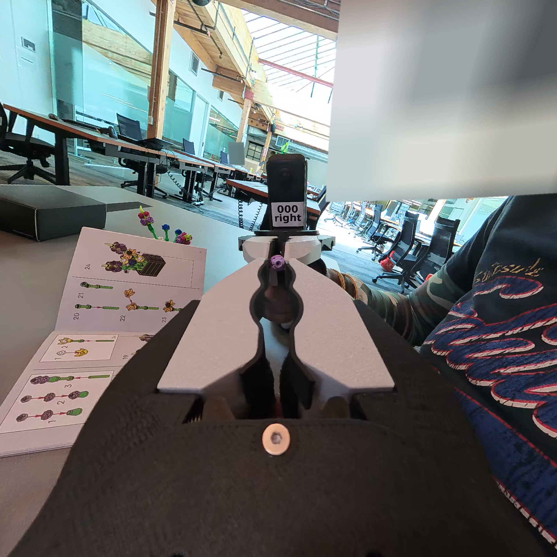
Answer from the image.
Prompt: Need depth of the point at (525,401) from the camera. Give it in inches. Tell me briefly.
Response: Measured from the camera, the point at (525,401) is 5.5 in away.

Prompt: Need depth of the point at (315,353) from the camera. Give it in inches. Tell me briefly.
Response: Measured from the camera, the point at (315,353) is 2.9 in away.

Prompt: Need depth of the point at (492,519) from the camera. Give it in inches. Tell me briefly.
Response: Measured from the camera, the point at (492,519) is 1.6 in away.

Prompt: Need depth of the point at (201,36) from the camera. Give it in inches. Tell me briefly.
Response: Measured from the camera, the point at (201,36) is 191.6 in away.

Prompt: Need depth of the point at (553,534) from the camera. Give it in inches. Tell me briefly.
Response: Measured from the camera, the point at (553,534) is 4.3 in away.

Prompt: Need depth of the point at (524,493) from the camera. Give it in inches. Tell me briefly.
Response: Measured from the camera, the point at (524,493) is 4.8 in away.

